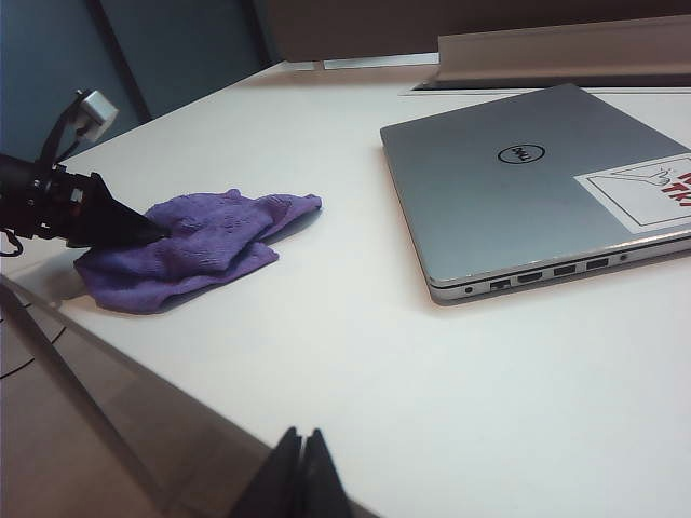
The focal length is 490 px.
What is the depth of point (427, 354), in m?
0.296
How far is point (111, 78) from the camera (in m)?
2.448
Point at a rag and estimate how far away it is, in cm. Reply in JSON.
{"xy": [206, 251], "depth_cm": 41.5}
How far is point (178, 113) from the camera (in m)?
0.994
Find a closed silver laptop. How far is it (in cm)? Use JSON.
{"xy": [529, 178], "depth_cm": 40.6}
